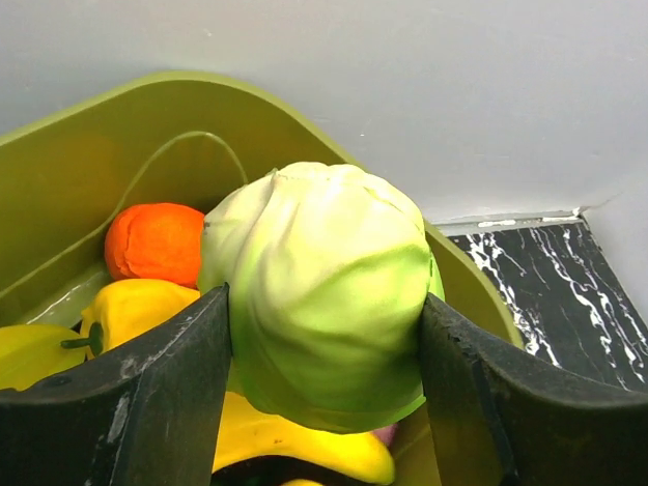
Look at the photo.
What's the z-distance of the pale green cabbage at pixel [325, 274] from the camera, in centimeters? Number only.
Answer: 12.0
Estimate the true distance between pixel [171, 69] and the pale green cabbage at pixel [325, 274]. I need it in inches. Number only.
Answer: 7.5
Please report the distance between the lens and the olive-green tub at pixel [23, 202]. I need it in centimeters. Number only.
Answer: 22.6
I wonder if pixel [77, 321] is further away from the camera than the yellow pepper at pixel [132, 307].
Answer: Yes.
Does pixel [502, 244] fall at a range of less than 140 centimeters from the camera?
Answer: Yes.
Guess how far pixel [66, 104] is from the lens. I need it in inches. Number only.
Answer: 9.8
